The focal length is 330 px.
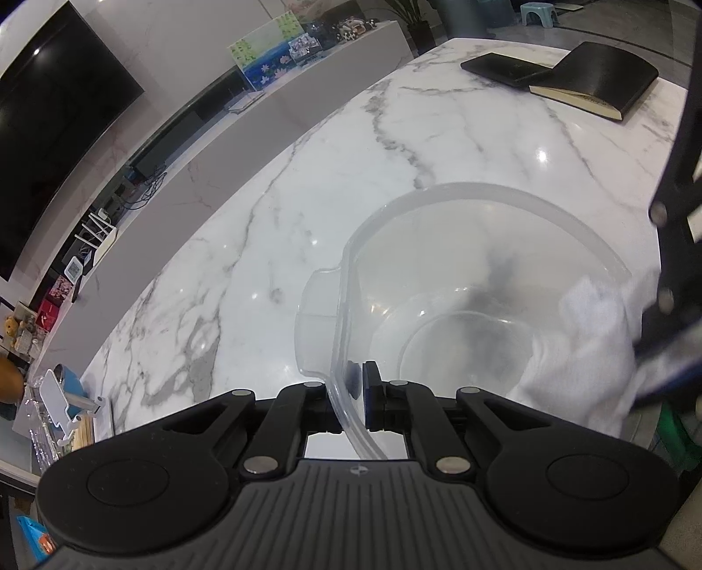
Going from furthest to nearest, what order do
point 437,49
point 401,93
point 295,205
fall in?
1. point 437,49
2. point 401,93
3. point 295,205

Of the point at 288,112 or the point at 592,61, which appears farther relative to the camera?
the point at 288,112

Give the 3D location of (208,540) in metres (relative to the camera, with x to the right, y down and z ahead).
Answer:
(-0.022, 0.037, 0.035)

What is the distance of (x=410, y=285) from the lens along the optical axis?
0.183 meters

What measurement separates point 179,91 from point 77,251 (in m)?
0.816

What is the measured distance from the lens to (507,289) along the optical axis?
174 millimetres

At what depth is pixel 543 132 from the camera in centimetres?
25.4

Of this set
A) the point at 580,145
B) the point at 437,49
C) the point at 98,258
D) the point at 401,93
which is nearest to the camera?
the point at 580,145

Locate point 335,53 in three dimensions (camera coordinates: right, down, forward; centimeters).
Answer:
(-8.4, -95.4, 105.1)

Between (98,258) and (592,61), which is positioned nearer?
(592,61)

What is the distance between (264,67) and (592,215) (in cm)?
138.9

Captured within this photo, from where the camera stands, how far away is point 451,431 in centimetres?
6.9

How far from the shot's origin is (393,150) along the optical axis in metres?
0.331

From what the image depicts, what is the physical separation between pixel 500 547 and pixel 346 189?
32.9 cm

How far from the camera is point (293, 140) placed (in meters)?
1.186

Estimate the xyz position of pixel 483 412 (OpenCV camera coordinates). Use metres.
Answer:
(0.033, 0.031, 0.076)

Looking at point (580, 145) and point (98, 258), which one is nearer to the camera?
point (580, 145)

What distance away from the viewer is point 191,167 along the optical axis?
3.382 feet

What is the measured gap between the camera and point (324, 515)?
43 millimetres

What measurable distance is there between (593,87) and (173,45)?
54.13 inches

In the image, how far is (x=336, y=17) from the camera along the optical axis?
3.497 ft

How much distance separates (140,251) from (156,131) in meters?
0.500

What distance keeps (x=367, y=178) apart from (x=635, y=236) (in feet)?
0.839
